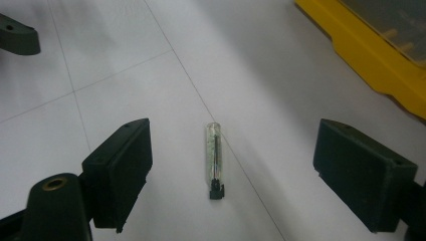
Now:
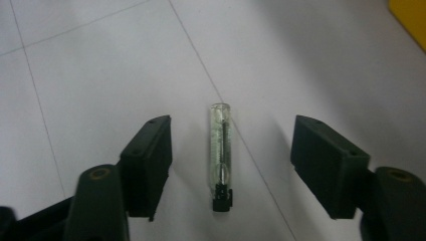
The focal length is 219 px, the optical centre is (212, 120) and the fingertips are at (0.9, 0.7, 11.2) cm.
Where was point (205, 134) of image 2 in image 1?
[203, 146]
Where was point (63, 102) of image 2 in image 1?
[101, 128]
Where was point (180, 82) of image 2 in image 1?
[184, 111]
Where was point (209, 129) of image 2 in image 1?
[206, 142]
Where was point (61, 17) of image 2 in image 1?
[100, 69]
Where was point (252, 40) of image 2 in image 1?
[235, 78]
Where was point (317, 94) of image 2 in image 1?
[287, 114]
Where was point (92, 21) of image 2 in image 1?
[122, 71]
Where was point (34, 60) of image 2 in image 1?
[81, 100]
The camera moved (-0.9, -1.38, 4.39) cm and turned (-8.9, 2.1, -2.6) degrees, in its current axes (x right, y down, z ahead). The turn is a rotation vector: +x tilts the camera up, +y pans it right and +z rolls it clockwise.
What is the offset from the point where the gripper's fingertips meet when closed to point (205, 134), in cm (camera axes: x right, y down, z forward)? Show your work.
Match in image 1: (203, 146)
Lens distortion: small
Corrected for the turn = (203, 146) rotated by (8.9, -2.1, 2.6) degrees = (195, 111)
Disparity in y = 111 − 134 = -23 px
Pixels from centre = 111 − 120 = -9 px
Depth = (focal length × move down − pixels from centre × move ahead) / disparity = (219 × (-1.38) − (-9) × 4.39) / (-23) = (-302.22 − (-39.51)) / (-23) = -262.71 / (-23) = 11.4 cm
Right of the camera = (x − centre x) × depth / focal length = (205 − 212) × 11.4 / 219 = -0.4 cm
Down from the camera = (y − centre y) × depth / focal length = (134 − 120) × 11.4 / 219 = 0.7 cm
From the fingertips = (right, down, depth) − fingertips = (-0.4, 0.7, 11.4) − (0.9, 0.7, 11.2) = (-1.3, 0.0, 0.2) cm
Would closing now pinch that exact spot? yes
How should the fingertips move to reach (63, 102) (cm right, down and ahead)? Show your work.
Match in image 1: (101, 128)
Lens distortion: small
Corrected for the turn = (101, 128) rotated by (8.9, -2.1, 2.6) degrees = (90, 88)
Disparity in x = 90 − 63 = 27 px
Pixels from centre = 90 − 212 = -122 px
Depth = (focal length × move right − pixels from centre × move ahead) / disparity = (219 × (-0.9) − (-122) × 4.39) / 27 = (-197.1 − (-535.58)) / 27 = 338.48 / 27 = 12.5 cm
Right of the camera = (x − centre x) × depth / focal length = (63 − 212) × 12.5 / 219 = -8.5 cm
Down from the camera = (y − centre y) × depth / focal length = (102 − 120) × 12.5 / 219 = -1.0 cm
From the fingertips = (right, down, depth) − fingertips = (-8.5, -1.0, 12.5) − (0.9, 0.7, 11.2) = (-9.4, -1.7, 1.3) cm
Would closing now pinch that exact spot? no
